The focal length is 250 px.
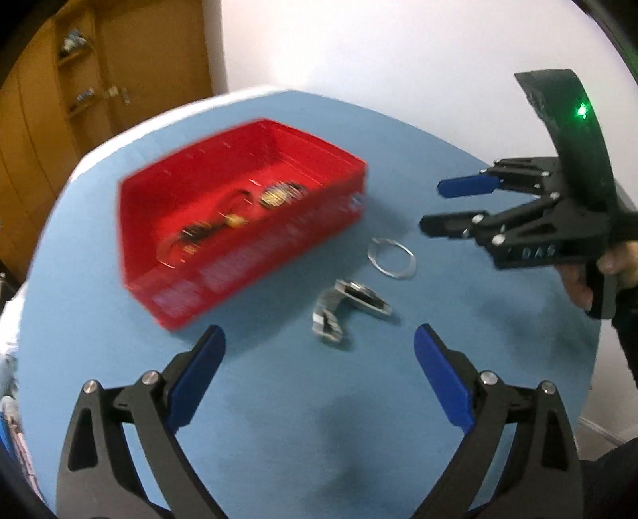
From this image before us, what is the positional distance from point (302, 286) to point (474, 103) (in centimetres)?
58.2

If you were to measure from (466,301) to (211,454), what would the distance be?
25.9 cm

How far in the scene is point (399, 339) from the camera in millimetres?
186

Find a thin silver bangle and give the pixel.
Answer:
(393, 258)

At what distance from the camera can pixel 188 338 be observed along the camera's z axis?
0.604 ft

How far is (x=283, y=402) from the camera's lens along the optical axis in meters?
0.15

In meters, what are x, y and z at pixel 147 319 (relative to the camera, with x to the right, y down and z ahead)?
(-0.170, 0.055, 0.193)

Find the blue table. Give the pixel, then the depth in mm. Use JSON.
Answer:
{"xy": [299, 419], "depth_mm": 147}

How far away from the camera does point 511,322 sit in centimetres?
18.8

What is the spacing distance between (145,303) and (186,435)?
0.353 feet

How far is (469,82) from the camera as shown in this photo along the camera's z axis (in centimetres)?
37.5

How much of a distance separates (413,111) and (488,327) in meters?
0.62

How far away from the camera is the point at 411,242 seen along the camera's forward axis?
0.26 metres

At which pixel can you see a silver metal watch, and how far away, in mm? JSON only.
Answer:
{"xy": [362, 297], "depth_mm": 192}

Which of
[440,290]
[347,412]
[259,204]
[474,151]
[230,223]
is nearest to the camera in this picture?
[347,412]

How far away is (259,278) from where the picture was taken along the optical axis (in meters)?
0.23

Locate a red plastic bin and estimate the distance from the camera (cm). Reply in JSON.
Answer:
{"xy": [255, 256], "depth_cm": 20.4}

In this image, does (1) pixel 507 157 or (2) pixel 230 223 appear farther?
(1) pixel 507 157

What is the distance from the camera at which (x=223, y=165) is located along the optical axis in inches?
13.49

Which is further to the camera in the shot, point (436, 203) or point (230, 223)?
point (436, 203)

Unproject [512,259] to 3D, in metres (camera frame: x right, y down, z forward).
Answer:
(0.107, -0.002, 0.105)
